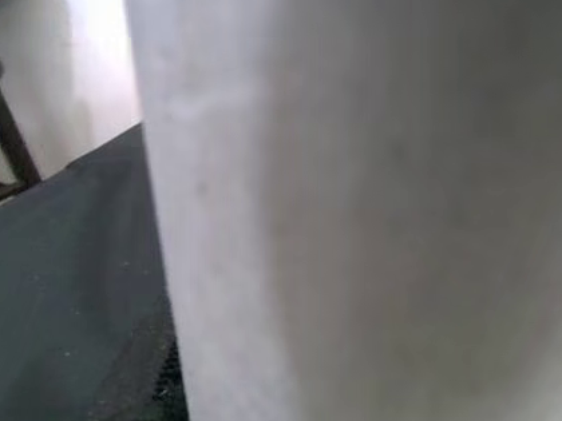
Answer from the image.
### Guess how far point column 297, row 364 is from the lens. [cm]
6.2 cm

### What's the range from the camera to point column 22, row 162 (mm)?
967 mm

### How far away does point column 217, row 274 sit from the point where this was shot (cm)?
6.3 cm

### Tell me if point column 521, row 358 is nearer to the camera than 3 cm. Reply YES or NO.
NO

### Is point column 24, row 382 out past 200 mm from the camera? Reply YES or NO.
YES

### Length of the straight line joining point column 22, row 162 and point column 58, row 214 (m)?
0.653 m

